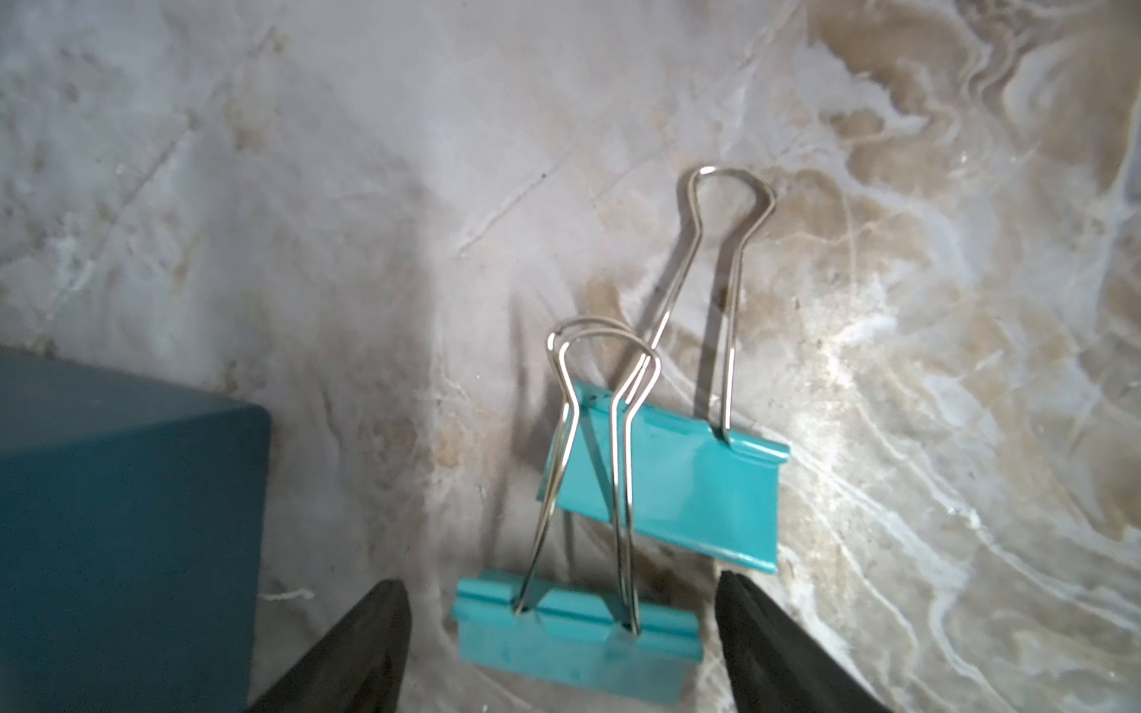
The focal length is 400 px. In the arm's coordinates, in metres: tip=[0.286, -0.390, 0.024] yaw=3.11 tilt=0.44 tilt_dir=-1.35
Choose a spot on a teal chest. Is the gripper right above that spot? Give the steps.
Teal chest: pixel (123, 524)
Where the gripper would land: (562, 597)
Offset right in the image: about -0.079 m
Offset up in the image: about 0.025 m
Image right, in the arm's axes = (cos(yaw), sin(yaw)) = (cos(3.11), sin(3.11)) = (-1.000, 0.032)
Image up, in the arm's axes = (-sin(yaw), cos(yaw)) = (-0.032, -1.000)
Move = offset right * image right + offset up * image up = -0.079 * (-1.000, 0.032) + 0.025 * (-0.032, -1.000) = (0.078, -0.028) m
Target = tip + move = (0.286, -0.390) + (0.078, -0.028) = (0.364, -0.418) m
Distance to move = sqrt(0.078^2 + (-0.028)^2) = 0.083 m
Lined up (within 0.02 m)? 0.083 >= 0.02, so no
